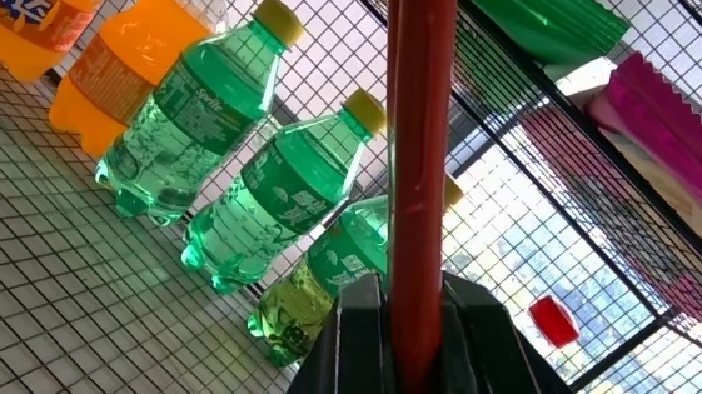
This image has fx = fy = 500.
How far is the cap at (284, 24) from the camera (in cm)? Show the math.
True span ~ 3.0 cm
Opposite edges: (260, 3), (299, 38)
Apparent span = sqrt((299 - 260)**2 + (38 - 3)**2) = 52 px
Depth = focal length * true span / apparent span = 500 * 3.0 / 52 = 28.8 cm
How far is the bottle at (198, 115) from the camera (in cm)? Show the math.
True span ~ 16.4 cm
Opposite edges: (119, 212), (287, 8)
Apparent span = sqrt((287 - 119)**2 + (212 - 8)**2) = 264 px
Depth = focal length * true span / apparent span = 500 * 16.4 / 264 = 31.1 cm
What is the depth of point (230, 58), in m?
0.29
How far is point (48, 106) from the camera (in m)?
0.33
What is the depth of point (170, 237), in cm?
34.0
